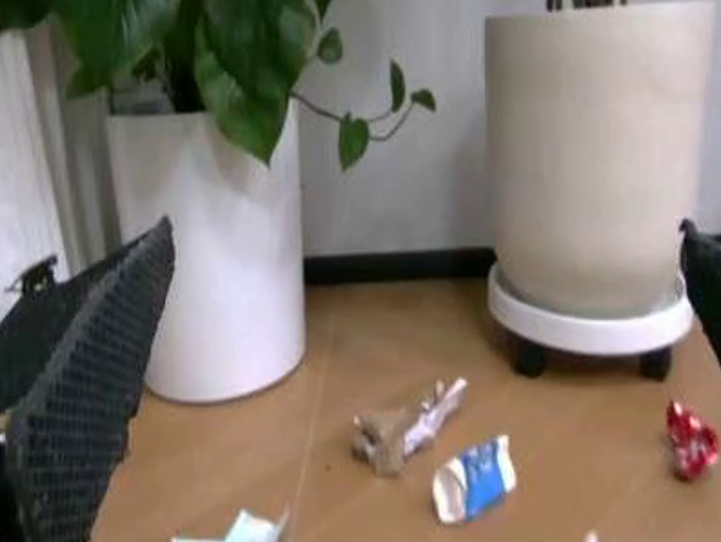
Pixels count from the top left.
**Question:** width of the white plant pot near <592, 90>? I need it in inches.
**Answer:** Something like 14.2 in.

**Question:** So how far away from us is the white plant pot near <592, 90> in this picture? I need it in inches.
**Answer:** Looks like 38.2 in.

